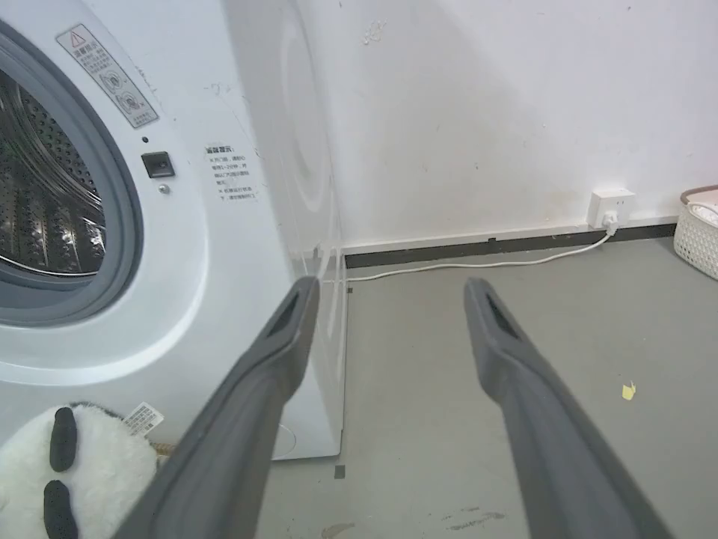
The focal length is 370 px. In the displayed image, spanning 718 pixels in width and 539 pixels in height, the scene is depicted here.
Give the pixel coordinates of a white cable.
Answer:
[487, 263]

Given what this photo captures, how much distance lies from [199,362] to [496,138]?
742 mm

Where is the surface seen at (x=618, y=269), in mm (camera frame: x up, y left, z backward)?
(-1, -638, -857)

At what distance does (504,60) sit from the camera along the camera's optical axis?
72.4 centimetres

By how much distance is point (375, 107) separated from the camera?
783 mm

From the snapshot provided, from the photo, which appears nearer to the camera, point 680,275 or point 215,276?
point 215,276

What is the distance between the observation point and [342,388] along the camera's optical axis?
0.66 metres

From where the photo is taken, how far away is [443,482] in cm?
53.0

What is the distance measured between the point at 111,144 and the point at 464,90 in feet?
2.21

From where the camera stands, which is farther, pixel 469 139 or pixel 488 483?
pixel 469 139

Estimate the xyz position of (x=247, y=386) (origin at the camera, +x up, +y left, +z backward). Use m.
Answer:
(-0.024, 0.023, -0.075)

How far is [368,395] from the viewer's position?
2.195ft

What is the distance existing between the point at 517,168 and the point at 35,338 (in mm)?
916

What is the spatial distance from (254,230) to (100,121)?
152 millimetres

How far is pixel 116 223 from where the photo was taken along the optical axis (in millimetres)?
354

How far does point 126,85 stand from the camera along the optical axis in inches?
11.42

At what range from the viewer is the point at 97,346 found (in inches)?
17.63
